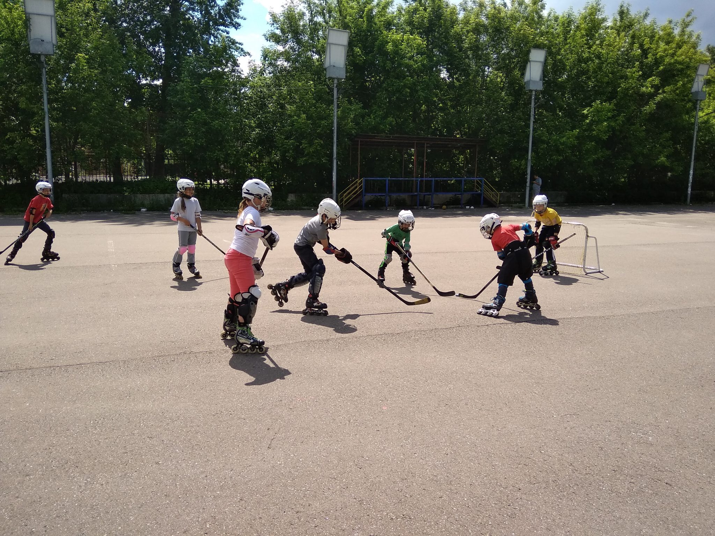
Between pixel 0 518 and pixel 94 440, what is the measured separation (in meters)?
0.90

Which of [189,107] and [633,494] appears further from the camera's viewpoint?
[189,107]

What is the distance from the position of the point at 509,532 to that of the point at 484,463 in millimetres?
714

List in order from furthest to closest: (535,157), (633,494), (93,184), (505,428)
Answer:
(535,157) → (93,184) → (505,428) → (633,494)

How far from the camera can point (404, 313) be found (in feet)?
25.3

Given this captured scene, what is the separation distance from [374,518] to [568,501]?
1.24 metres

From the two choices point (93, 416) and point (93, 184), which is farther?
point (93, 184)

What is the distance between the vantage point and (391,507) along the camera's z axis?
3.32 m

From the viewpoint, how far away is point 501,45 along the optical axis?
3000 cm

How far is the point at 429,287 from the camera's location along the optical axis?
31.1 ft

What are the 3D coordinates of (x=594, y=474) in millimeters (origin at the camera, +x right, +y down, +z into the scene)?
(1609, 1407, 3711)

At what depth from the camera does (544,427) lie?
14.3ft

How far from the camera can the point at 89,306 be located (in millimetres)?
7762

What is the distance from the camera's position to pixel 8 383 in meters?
5.04

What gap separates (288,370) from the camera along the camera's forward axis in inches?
216

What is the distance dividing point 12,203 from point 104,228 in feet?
25.4

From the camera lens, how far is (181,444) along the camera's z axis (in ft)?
13.1

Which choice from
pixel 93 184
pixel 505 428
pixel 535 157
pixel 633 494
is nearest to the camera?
pixel 633 494

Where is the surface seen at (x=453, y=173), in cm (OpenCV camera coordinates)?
(536, -526, 3041)

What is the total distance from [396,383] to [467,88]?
27.0 meters

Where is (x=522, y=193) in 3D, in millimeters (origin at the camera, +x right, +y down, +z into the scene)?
(9157, -4110, 30219)

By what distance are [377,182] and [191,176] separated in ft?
30.0

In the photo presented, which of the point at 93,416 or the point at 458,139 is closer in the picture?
the point at 93,416
